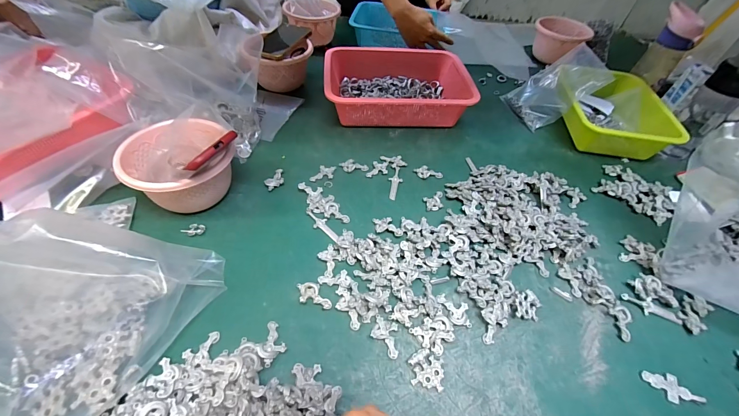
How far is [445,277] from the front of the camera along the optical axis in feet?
1.43

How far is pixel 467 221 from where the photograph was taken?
0.48 meters

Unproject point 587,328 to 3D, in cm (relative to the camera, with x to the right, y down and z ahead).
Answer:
(27.4, 15.2, 39.7)

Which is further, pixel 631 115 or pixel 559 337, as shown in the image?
pixel 631 115

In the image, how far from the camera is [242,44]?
665 millimetres

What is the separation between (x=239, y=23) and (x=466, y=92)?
0.52m

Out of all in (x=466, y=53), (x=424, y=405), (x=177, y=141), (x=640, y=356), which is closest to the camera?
(x=424, y=405)

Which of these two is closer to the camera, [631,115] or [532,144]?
[532,144]

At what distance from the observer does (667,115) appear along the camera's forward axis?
635mm

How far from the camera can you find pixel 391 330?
37.7 centimetres

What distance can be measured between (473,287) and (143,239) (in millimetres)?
408

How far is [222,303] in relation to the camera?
1.278 feet

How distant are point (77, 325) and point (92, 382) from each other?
0.07 m

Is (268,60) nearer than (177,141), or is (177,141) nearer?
(177,141)

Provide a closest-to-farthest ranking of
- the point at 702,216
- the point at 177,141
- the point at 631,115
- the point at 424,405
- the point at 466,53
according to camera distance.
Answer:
the point at 424,405 < the point at 177,141 < the point at 702,216 < the point at 631,115 < the point at 466,53

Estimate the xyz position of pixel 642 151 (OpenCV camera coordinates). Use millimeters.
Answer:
(546, -113, 632)

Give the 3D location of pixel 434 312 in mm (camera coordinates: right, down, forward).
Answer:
(80, 129, 391)

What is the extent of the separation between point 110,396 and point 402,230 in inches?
14.87

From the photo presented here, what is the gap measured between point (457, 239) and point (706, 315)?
0.33 meters

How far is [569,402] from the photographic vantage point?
1.122ft

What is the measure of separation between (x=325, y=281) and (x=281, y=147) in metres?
0.30

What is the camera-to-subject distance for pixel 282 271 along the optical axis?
0.43 meters

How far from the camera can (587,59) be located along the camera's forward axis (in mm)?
678
